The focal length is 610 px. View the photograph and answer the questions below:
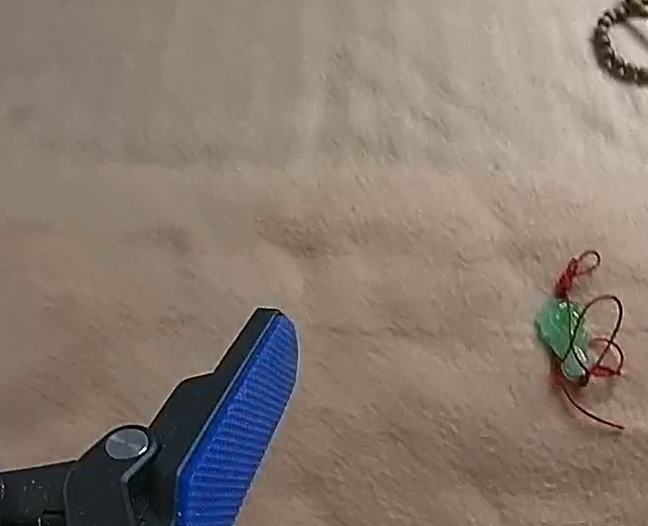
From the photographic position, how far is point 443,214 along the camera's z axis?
22.6 centimetres

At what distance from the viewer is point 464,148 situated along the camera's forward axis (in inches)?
9.28

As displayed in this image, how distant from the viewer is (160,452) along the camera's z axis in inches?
3.32

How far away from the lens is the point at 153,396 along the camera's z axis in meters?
0.212

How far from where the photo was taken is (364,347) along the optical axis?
0.697 ft

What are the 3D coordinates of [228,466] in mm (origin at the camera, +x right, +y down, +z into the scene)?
(-16, 31, 90)

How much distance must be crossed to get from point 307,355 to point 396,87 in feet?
0.383

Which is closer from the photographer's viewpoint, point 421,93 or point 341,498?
point 341,498

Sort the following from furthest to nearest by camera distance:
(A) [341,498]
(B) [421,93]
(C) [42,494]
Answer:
(B) [421,93]
(A) [341,498]
(C) [42,494]

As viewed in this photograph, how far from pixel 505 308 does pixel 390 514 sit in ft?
0.277

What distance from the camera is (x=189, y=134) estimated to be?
0.810 ft

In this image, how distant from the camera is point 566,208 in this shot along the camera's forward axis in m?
0.222

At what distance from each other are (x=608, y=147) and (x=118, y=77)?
0.718 feet

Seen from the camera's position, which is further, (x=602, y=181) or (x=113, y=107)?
(x=113, y=107)

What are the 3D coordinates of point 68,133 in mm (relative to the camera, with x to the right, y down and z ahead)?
(-116, -51, 252)

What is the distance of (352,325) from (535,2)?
0.177 meters

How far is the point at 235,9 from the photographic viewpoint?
0.885 ft

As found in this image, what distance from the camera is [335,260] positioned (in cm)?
22.4

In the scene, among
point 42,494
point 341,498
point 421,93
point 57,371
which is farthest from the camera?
point 421,93

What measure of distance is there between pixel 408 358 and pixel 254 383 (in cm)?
11.5

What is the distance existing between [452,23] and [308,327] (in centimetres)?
15.2

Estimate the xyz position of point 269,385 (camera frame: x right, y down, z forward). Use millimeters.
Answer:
(-10, 22, 109)
